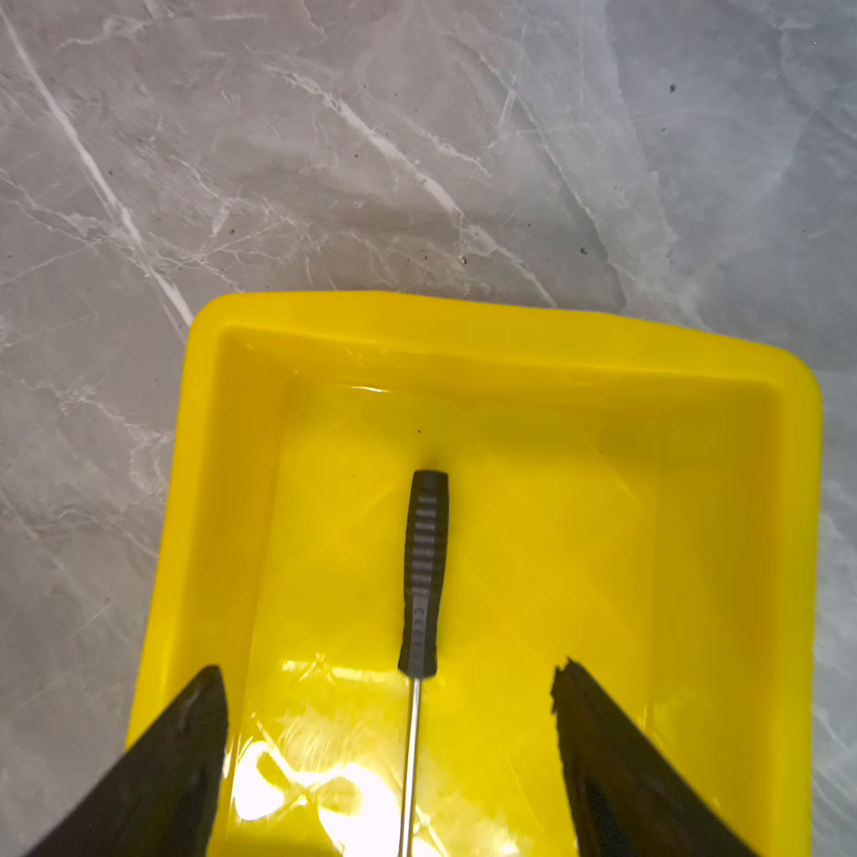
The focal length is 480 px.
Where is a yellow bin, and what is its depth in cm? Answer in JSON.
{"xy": [462, 318], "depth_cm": 14.5}
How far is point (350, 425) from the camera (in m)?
0.21
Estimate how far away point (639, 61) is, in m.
0.23
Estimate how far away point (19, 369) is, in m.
0.24
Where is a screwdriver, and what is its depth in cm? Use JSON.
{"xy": [426, 572], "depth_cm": 19.0}
